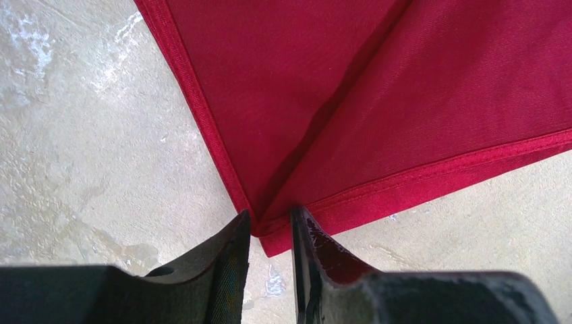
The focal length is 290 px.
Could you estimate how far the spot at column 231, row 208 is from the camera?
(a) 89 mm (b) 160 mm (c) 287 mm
b

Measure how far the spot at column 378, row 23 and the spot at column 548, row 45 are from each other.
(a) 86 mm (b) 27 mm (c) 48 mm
a

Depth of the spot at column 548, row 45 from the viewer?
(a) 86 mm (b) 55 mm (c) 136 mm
c

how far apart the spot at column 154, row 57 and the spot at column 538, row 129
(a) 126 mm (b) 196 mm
b

